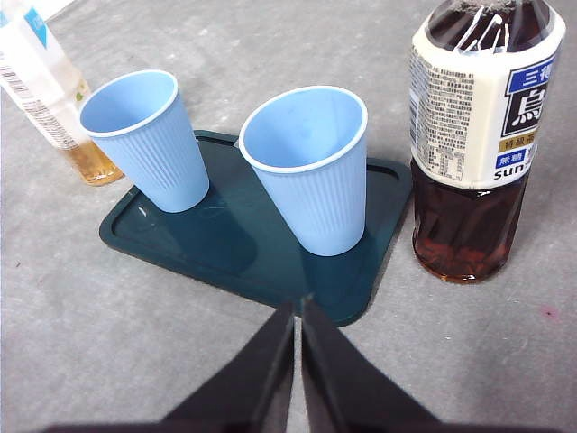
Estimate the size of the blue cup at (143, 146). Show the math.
Real span ≈ 12.2 cm
Edges: (120, 77), (165, 211)
Apparent span = √((165 − 120)² + (211 − 77)²) = 141 px
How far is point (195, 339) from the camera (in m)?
0.302
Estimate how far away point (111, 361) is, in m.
0.306
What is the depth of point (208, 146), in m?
0.439
